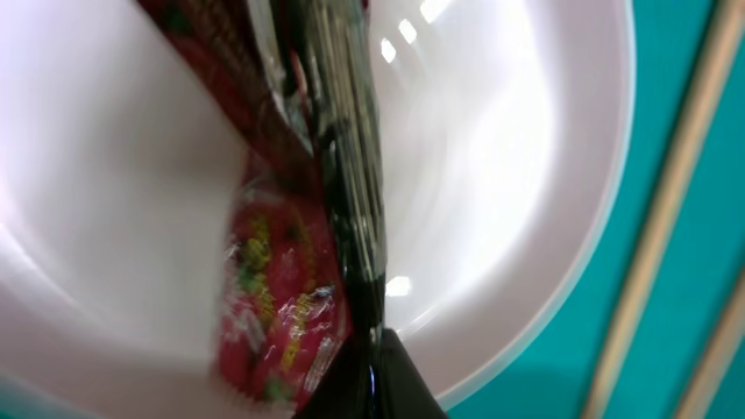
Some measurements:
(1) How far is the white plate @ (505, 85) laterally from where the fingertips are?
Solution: Right: 0.038 m.
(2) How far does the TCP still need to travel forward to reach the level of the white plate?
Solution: 0.041 m.
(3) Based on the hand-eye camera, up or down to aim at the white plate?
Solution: Up.
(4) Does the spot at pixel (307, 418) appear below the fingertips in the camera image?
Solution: Yes.
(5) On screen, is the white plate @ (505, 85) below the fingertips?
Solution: No.
